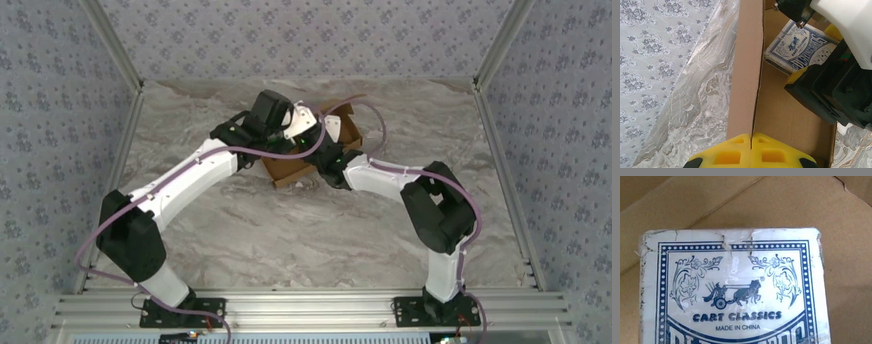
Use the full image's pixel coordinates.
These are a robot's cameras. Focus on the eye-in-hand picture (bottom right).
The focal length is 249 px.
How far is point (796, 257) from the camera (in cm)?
8.5
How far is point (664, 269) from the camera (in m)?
0.08
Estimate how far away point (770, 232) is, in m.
0.09
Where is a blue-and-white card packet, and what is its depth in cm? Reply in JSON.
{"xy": [733, 331], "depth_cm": 7.8}
